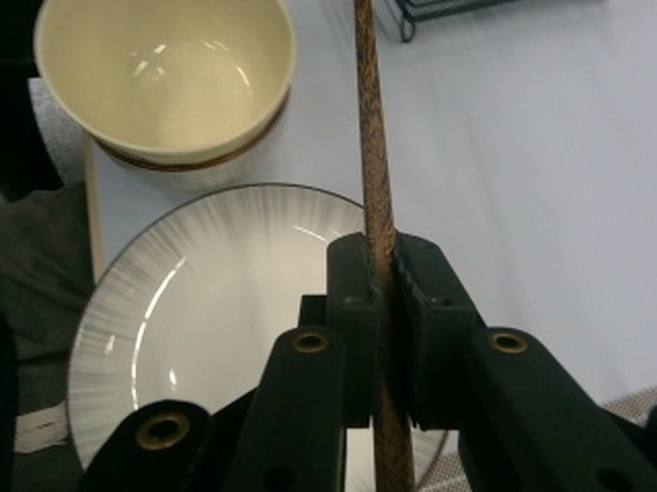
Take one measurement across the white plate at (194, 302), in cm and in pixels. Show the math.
Physical span: about 16.1 cm
Edge pixels: (83, 462), (285, 185)
Span in the image = sqrt((285 - 83)^2 + (462 - 185)^2) = 343 px
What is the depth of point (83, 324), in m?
0.21
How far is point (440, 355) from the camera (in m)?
0.08
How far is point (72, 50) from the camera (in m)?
0.22
